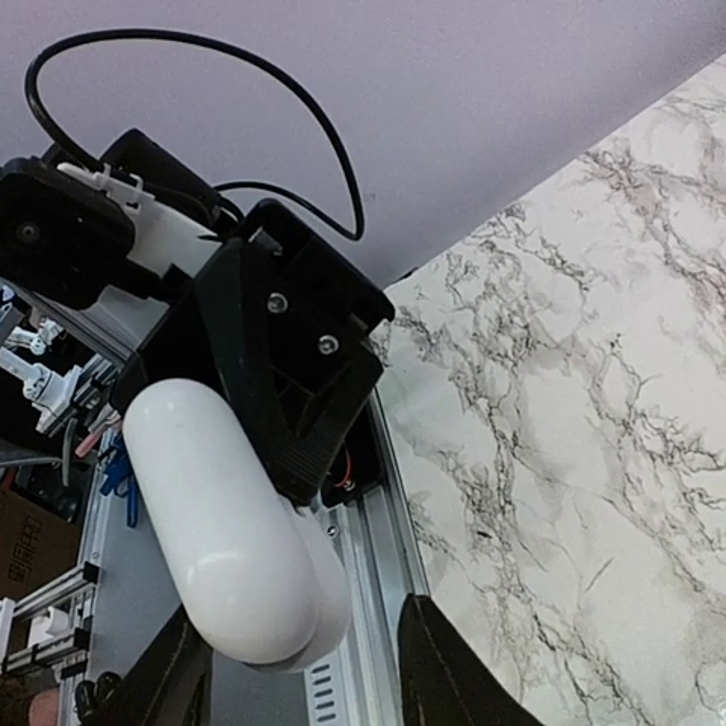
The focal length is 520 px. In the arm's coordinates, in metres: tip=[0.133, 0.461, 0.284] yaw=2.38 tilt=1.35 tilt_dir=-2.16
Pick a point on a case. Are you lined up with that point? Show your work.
Case: at (227, 513)
Spot straight below the gripper: (307, 623)
Gap right in the picture ≈ 0.006 m (measured parallel to the ground, though from here the point appears left of the landing spot)
Gap up in the picture ≈ 0.010 m
Picture right, in the arm's axes = (cos(yaw), sin(yaw)) = (cos(2.38), sin(2.38)) = (-0.724, 0.690)
Picture up, in the arm's axes = (-sin(yaw), cos(yaw)) = (-0.690, -0.724)
Move = gap right * picture right + gap up * picture up = 0.006 * (-0.724, 0.690) + 0.010 * (-0.690, -0.724) = (-0.011, -0.003) m
New position = tip + move = (0.133, 0.461) + (-0.011, -0.003) = (0.122, 0.458) m
Length of the move = sqrt((-0.011)^2 + (-0.003)^2) = 0.011 m
Lined up (within 0.02 m)? 0.011 < 0.02, so yes
